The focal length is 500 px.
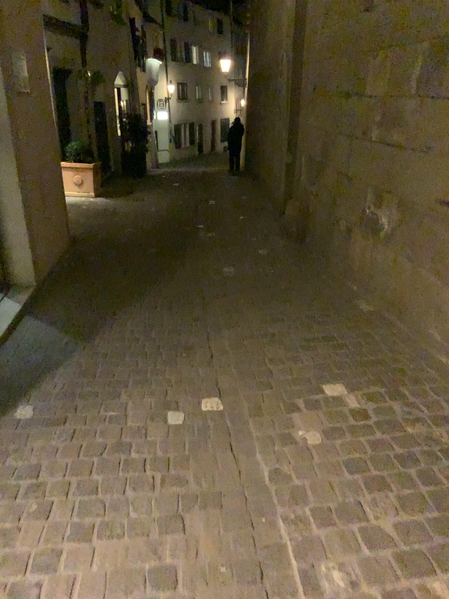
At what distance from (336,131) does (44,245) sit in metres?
2.63

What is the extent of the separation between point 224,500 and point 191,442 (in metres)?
0.37

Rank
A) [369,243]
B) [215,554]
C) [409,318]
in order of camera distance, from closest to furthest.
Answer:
[215,554] → [409,318] → [369,243]

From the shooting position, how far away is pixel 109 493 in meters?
1.85

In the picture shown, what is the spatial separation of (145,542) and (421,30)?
117 inches

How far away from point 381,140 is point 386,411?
6.37 feet

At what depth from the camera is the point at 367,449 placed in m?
2.09

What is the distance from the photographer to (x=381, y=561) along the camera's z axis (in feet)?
5.18

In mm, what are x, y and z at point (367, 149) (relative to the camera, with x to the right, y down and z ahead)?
(1041, -1038, 3611)

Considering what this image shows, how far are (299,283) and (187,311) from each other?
103 centimetres

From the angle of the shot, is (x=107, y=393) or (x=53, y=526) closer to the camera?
(x=53, y=526)

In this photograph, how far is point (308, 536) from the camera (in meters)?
1.69

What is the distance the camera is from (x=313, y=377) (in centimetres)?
267

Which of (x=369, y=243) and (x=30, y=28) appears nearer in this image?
(x=369, y=243)

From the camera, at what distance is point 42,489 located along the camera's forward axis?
73.4 inches

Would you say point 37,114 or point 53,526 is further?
point 37,114

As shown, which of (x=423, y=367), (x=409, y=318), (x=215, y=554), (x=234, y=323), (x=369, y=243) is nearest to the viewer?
(x=215, y=554)

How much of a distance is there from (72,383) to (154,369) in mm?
438

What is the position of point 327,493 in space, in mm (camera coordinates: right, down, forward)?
(389, 752, 1865)

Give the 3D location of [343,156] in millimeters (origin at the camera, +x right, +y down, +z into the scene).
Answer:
(979, -1108, 4055)

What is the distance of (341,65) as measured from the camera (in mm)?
4066

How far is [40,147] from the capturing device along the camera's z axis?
411 centimetres

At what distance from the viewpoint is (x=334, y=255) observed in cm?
435
